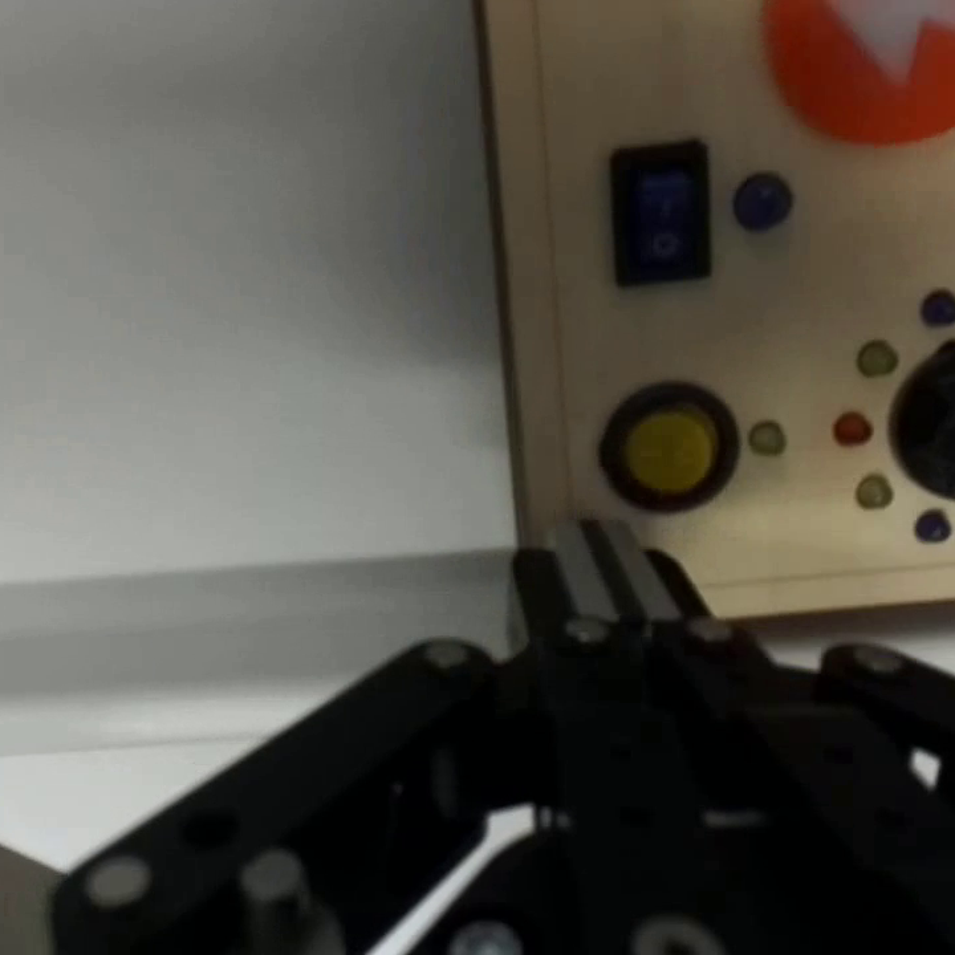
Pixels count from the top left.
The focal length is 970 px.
[INFO] the round yellow button camera range: 16 cm
[INFO] estimated 3D distance, the dark rocker switch at (663,211) to the pale wooden board at (807,529): 6 cm
